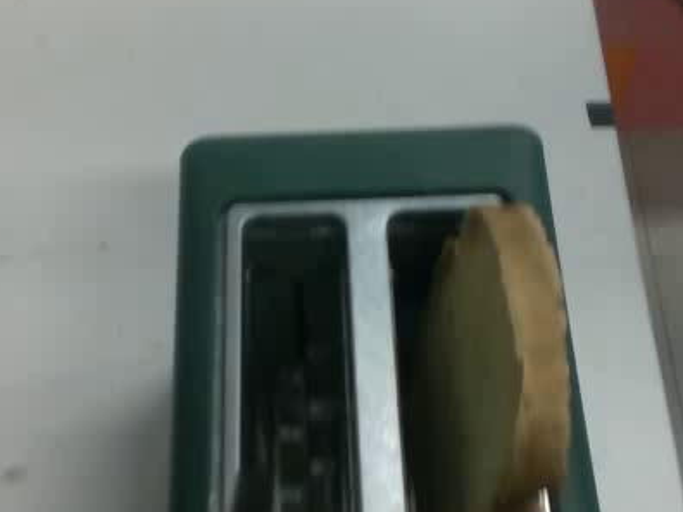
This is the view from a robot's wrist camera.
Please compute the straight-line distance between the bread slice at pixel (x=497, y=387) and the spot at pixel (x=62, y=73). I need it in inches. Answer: about 15.2 inches
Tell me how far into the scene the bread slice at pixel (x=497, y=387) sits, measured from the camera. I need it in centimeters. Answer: about 27.3 centimeters
